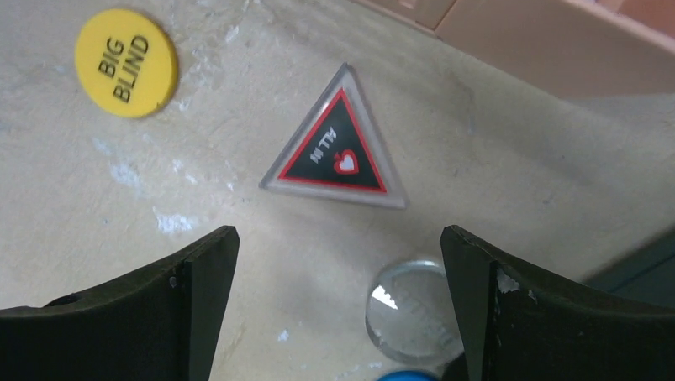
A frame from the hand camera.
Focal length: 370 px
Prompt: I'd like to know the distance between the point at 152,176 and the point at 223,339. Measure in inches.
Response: 4.0 in.

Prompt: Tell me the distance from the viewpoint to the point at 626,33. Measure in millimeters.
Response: 80 mm.

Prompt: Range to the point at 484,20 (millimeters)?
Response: 115 mm.

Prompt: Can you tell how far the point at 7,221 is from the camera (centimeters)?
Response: 21.0 cm.

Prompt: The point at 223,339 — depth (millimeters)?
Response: 212 mm.

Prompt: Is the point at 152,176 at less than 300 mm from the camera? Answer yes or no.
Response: Yes.

